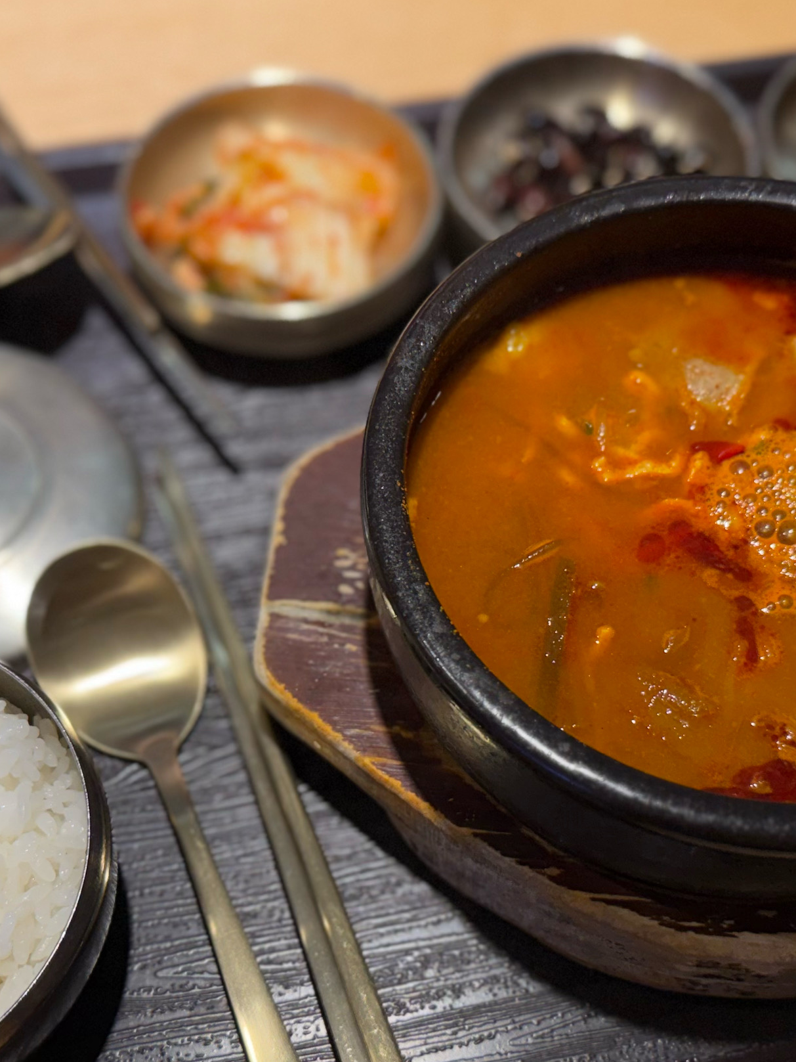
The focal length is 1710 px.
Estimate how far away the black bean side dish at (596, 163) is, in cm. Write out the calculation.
Endpoints: (491, 209), (688, 154)
Real size ≈ 6.2 cm
Apparent size = √((688 − 491)² + (209 − 154)²) = 205 px
Distance = focal length × real size / apparent size = 1710 × 6.2 / 205 = 51.7 cm
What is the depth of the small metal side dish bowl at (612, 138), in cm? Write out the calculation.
Endpoints: (439, 171), (735, 96)
Real size ≈ 9.7 cm
Apparent size = √((735 − 439)² + (171 − 96)²) = 305 px
Distance = focal length × real size / apparent size = 1710 × 9.7 / 305 = 54.4 cm
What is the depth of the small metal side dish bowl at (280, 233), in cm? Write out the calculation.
Endpoints: (121, 214), (441, 214)
Real size ≈ 9.5 cm
Apparent size = 441 − 121 = 320 px
Distance = focal length × real size / apparent size = 1710 × 9.5 / 320 = 50.8 cm
